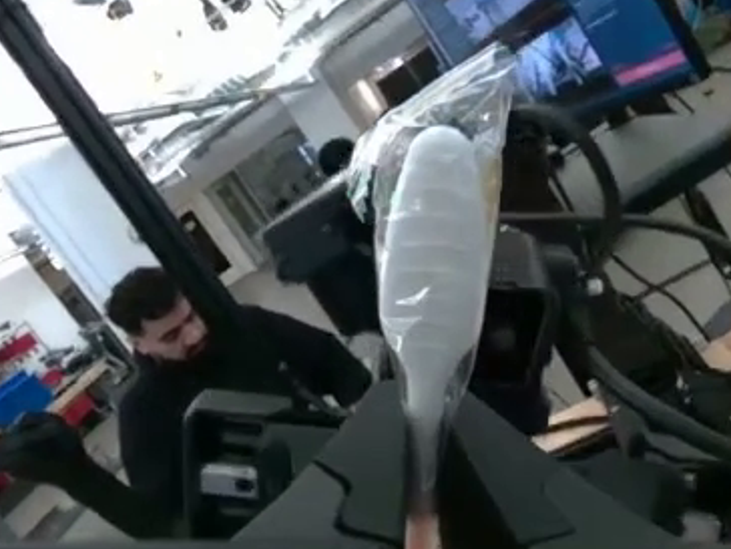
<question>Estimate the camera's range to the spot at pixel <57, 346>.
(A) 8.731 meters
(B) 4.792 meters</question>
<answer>B</answer>
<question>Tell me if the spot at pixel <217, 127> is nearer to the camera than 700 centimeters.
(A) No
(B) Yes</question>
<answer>B</answer>
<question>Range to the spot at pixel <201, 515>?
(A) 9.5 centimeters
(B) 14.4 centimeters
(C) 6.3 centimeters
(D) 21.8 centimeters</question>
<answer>D</answer>
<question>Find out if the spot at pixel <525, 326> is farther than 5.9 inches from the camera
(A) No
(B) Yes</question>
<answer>B</answer>
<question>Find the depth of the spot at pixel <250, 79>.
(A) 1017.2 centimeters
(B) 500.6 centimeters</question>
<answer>B</answer>
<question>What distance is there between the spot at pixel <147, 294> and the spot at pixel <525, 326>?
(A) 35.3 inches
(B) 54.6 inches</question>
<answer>B</answer>
